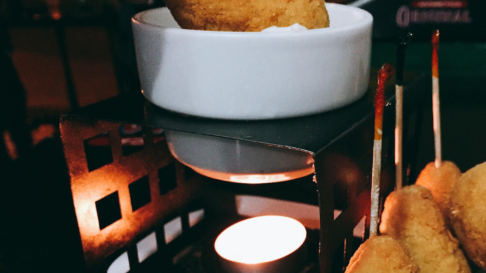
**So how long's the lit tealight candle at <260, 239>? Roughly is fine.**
Maybe 43 mm.

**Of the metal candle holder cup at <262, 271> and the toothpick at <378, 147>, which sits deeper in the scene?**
The metal candle holder cup is the farther one.

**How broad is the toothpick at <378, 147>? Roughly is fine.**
Close to 3 mm.

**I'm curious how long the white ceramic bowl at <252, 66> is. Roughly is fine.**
It comes to about 77 mm.

